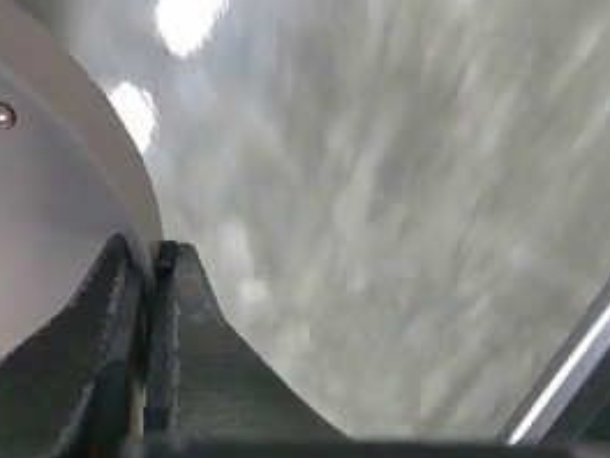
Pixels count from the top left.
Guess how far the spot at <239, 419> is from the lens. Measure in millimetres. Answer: 80
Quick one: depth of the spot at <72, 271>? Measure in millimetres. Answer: 163
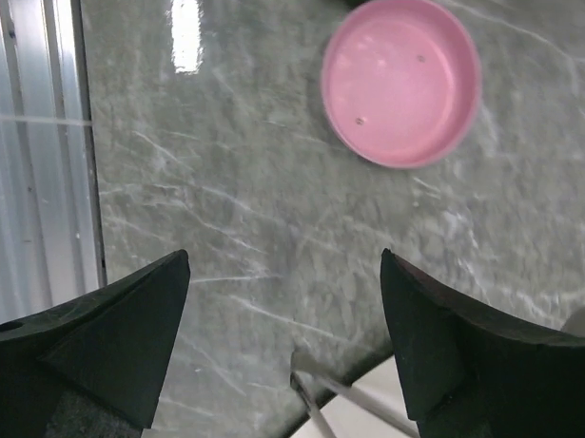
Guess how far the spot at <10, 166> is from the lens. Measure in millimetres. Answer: 283
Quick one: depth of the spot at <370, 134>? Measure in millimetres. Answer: 269
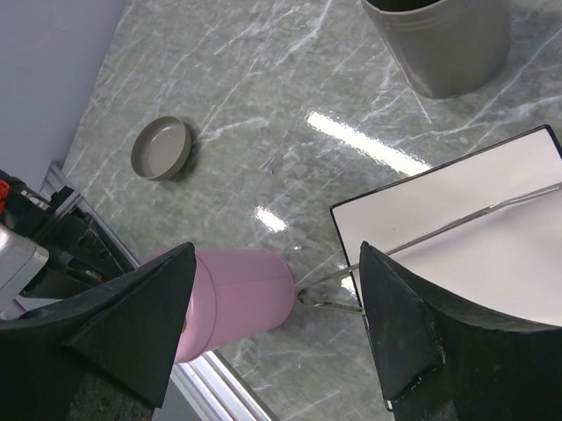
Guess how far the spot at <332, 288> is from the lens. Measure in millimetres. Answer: 403
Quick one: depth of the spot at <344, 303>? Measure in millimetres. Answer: 393
